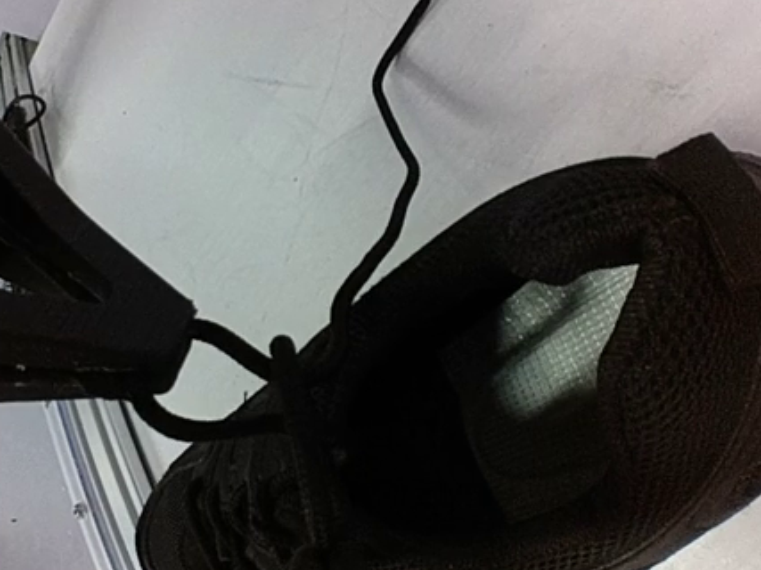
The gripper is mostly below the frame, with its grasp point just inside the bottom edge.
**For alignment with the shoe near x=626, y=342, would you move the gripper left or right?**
right

